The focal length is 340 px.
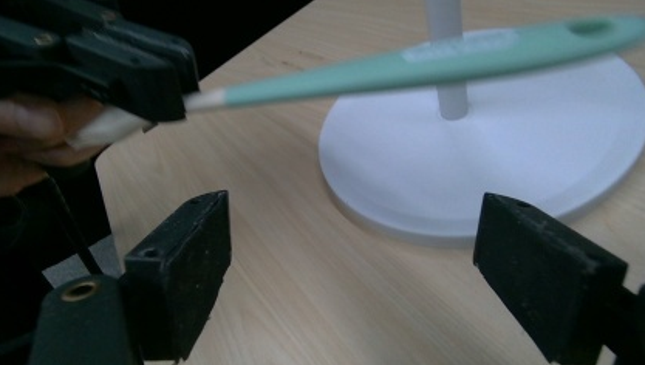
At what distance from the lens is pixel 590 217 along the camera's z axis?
0.568ft

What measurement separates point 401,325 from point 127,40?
176 millimetres

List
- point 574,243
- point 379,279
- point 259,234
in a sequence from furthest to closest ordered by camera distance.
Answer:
point 259,234 → point 379,279 → point 574,243

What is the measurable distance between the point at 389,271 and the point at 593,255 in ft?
0.448

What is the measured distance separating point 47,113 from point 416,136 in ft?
0.682

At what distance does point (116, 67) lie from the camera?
0.362ft

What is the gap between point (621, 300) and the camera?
0.204 ft

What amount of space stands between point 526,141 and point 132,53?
0.211m

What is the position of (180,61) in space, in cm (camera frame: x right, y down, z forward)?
(-5.1, -4.4, 12.0)

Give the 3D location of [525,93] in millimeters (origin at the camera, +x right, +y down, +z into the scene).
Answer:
(138, -61, 229)

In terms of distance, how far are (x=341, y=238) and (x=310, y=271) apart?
2.9 centimetres

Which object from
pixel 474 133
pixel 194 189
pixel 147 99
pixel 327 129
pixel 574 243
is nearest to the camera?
pixel 574 243

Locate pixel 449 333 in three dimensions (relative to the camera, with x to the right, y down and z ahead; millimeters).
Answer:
(61, 73, 162)

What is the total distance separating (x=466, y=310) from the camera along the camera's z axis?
0.166 metres

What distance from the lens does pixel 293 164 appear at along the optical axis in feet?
0.937

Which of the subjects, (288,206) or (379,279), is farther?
(288,206)

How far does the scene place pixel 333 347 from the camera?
0.583 ft

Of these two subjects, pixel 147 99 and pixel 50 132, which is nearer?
pixel 147 99

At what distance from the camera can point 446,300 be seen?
0.172m

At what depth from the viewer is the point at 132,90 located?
0.114 metres

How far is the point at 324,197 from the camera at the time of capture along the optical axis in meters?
0.249

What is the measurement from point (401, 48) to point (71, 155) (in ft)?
0.967

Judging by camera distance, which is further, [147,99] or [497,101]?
[497,101]
